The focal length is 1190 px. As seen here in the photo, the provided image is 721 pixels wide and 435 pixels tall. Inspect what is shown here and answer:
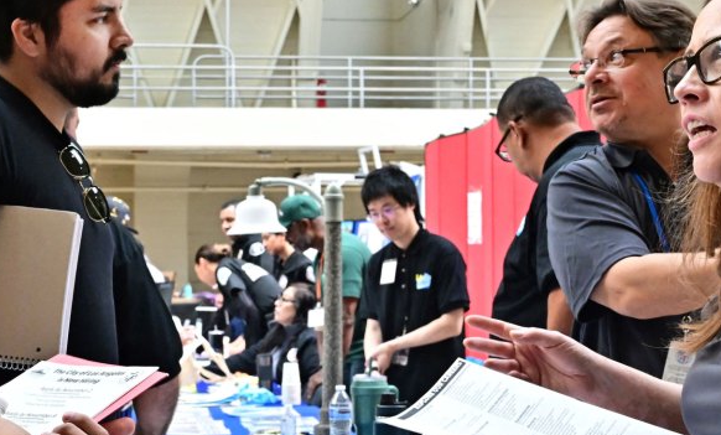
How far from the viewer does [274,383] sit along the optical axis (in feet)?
20.2

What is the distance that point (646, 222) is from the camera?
224 centimetres

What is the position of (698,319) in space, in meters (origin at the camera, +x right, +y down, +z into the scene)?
(0.61, 0.18, 2.12)

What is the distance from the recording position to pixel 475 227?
8.71 meters

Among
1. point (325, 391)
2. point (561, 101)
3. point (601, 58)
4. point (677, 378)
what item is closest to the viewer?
point (677, 378)

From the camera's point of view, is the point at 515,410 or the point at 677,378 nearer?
the point at 515,410

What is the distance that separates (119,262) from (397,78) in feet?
51.7

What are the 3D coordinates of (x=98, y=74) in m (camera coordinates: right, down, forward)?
(-0.46, -0.25, 2.13)

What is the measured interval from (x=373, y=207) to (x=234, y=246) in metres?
3.19

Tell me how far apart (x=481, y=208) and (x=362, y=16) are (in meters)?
12.4

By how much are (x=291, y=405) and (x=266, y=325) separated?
2.70 m

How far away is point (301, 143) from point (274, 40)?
330 cm

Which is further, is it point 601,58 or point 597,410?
point 601,58

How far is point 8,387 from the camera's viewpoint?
136 cm

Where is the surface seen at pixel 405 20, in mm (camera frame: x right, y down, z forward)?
(775, -3337, 20392)

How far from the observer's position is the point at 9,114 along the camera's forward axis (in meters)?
2.00

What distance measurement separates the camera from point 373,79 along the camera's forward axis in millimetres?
18486

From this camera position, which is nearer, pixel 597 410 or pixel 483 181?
pixel 597 410

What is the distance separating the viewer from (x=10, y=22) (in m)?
2.11

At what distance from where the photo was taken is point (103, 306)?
2012mm

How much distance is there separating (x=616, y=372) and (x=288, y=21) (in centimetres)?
1686

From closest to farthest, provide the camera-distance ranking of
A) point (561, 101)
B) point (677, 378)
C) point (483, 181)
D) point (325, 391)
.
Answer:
1. point (677, 378)
2. point (561, 101)
3. point (325, 391)
4. point (483, 181)

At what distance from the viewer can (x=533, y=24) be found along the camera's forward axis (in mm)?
18498
